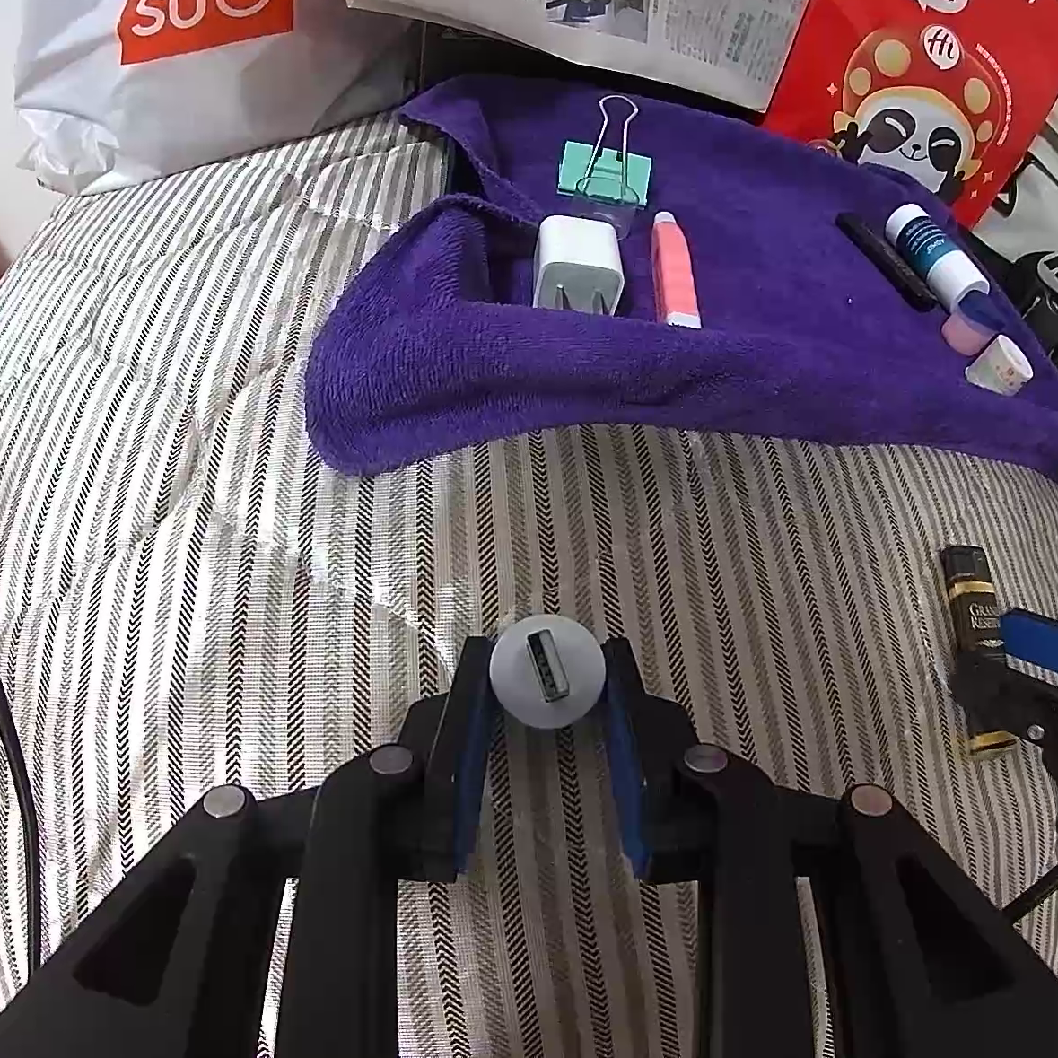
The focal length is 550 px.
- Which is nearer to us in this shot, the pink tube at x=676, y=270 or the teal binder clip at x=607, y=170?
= pink tube
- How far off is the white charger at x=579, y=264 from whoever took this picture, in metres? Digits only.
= 0.158
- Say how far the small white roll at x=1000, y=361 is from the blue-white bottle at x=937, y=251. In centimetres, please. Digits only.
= 9.1
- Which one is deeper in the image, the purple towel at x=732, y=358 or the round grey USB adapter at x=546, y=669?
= purple towel
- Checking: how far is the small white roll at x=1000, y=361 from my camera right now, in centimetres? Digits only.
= 20.1
